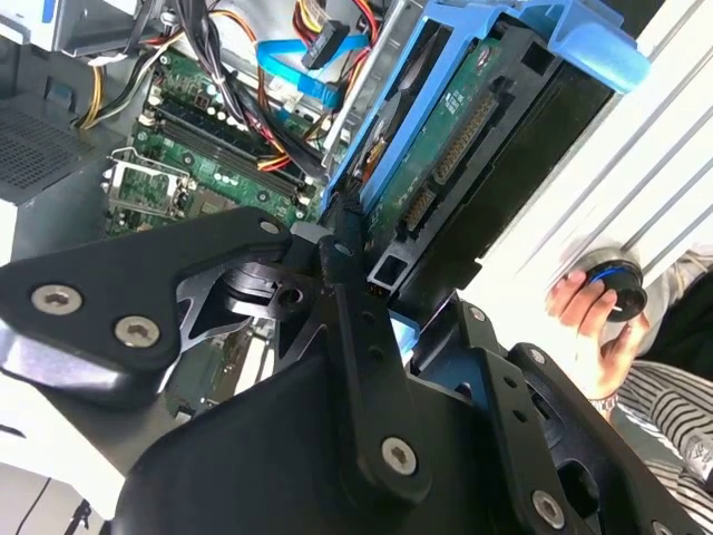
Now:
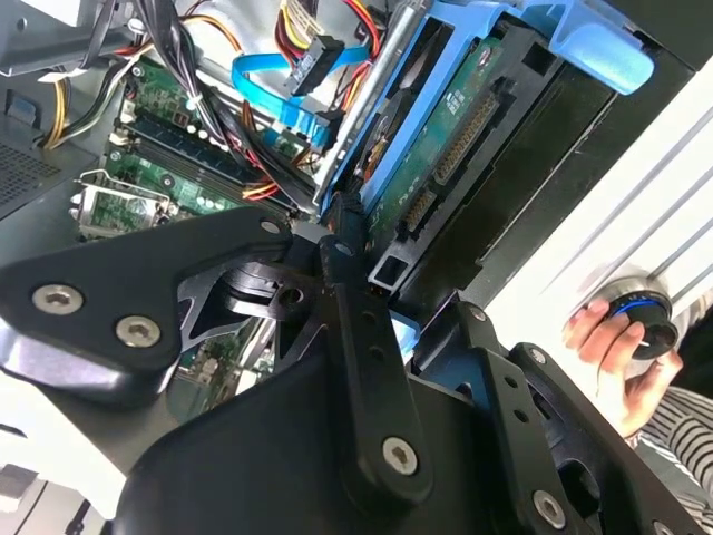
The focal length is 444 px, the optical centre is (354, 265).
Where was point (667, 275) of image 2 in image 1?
[639, 247]
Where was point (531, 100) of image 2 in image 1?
moved
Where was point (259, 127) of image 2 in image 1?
[272, 109]
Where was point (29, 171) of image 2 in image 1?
[68, 147]
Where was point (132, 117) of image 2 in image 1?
[159, 100]
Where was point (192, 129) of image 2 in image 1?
[212, 111]
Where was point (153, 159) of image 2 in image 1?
[176, 139]
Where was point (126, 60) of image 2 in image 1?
[155, 50]
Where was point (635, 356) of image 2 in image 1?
[609, 319]
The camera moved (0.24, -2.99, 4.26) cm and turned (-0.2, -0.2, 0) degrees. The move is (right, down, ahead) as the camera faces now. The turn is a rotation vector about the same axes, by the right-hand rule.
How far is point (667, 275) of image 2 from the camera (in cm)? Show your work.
Same point in image 1: (639, 247)
Lens distortion: small
Corrected for the turn = (639, 247) rotated by (0.2, 0.2, 0) degrees = (641, 245)
Disparity in y = 245 - 275 = -30 px
Pixels from centre = 245 - 265 = -20 px
Depth = (focal length * move down - pixels from centre * move ahead) / disparity = (444 * (-2.99) - (-20) * 4.26) / (-30) = (-1327.56 - (-85.2)) / (-30) = -1242.36 / (-30) = 41.4 cm
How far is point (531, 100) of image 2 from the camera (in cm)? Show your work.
Same point in image 1: it moved, so can't triangulate
Estimated depth ~ 10.5 cm
